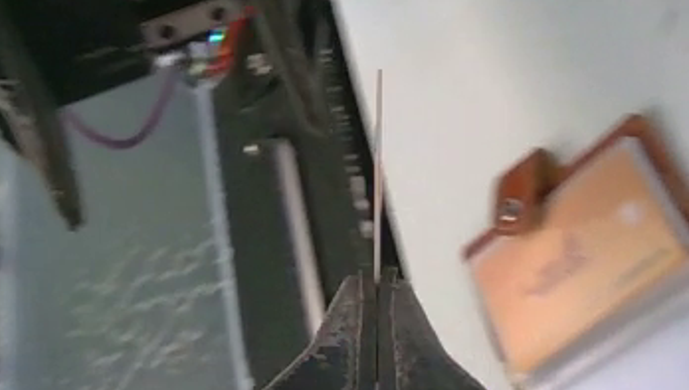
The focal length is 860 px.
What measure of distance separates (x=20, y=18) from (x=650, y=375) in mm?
250

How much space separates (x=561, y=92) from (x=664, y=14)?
55mm

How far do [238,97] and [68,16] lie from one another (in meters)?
0.28

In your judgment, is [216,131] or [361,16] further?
[216,131]

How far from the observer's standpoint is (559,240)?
34.1cm

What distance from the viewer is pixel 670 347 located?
0.30 meters

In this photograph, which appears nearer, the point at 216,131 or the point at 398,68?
the point at 398,68

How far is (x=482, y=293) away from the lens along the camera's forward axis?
367 mm

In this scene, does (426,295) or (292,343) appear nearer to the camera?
(426,295)

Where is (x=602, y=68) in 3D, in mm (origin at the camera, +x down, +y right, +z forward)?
(-54, 110, 356)

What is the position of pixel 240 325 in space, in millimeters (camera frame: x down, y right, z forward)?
(78, -61, 512)

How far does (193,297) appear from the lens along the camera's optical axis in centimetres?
56.1

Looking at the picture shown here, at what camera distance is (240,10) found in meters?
0.31

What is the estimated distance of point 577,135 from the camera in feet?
1.18

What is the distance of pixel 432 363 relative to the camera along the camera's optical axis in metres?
0.10

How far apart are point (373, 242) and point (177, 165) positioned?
229 millimetres

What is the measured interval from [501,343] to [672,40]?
0.461 feet

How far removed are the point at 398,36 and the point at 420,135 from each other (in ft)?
0.21

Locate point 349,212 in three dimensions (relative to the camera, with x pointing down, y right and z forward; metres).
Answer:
(0.010, 0.003, 0.463)

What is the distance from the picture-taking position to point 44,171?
0.815ft

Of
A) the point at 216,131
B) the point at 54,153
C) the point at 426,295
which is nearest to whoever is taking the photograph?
the point at 54,153

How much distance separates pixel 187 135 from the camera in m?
0.62

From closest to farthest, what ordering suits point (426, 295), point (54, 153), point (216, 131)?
point (54, 153)
point (426, 295)
point (216, 131)
